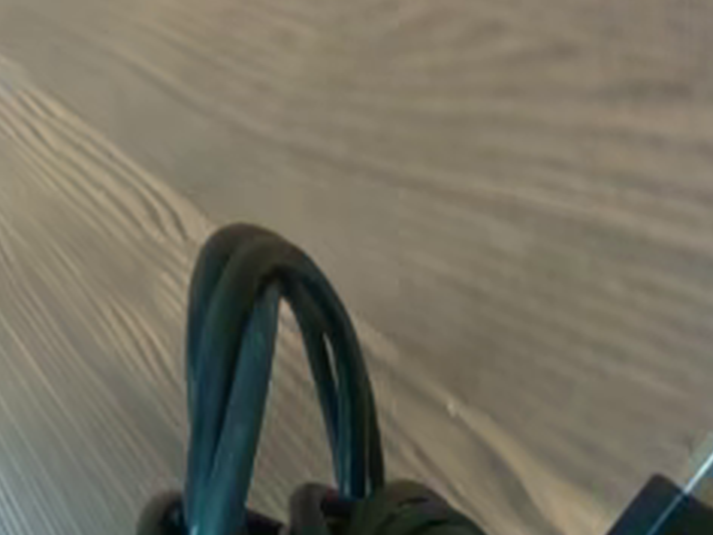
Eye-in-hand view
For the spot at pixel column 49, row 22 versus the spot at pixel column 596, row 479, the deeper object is the spot at pixel column 49, row 22.
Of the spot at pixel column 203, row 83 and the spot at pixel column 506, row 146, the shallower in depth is the spot at pixel column 506, row 146.
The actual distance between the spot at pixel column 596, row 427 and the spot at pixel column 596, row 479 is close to 1.5 cm.
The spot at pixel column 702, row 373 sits 26.9 cm from the camera.
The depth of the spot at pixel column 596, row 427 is 27.4 cm.
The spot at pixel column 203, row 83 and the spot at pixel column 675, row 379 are 27.9 cm apart.
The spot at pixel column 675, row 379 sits 27.2 cm from the camera.
